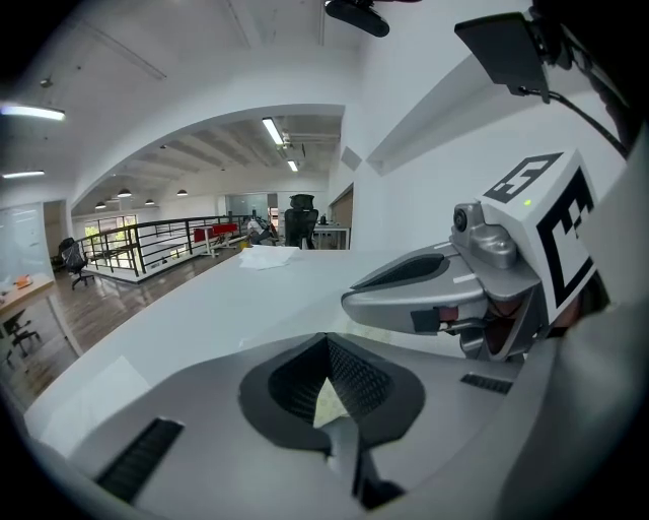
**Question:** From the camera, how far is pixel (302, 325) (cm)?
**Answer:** Roughly 26.3 centimetres.

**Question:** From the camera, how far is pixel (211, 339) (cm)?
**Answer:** Roughly 20.8 centimetres.

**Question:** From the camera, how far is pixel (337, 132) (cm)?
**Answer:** Roughly 300.9 centimetres.

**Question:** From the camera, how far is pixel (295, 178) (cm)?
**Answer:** Roughly 468.7 centimetres.

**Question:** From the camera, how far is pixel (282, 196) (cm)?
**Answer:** Roughly 477.9 centimetres.

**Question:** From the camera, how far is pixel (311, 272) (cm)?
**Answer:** Roughly 52.0 centimetres.

